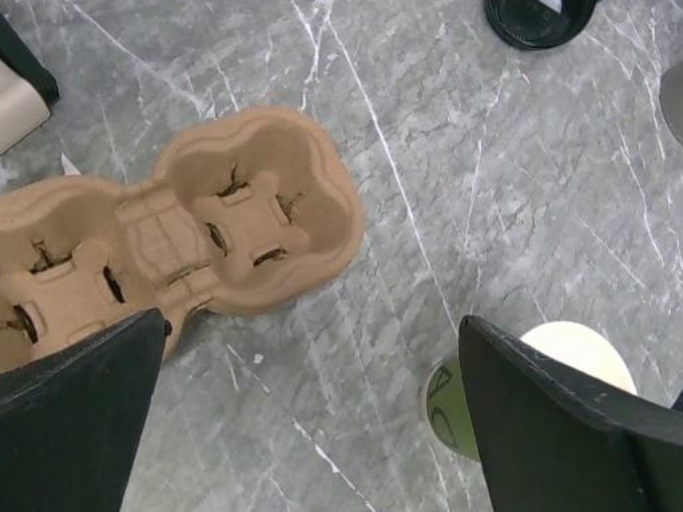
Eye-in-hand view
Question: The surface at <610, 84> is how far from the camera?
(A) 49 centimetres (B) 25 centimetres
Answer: A

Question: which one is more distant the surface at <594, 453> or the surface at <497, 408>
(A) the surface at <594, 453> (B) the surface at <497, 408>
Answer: B

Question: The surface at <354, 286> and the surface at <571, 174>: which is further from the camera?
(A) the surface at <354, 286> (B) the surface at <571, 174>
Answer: B

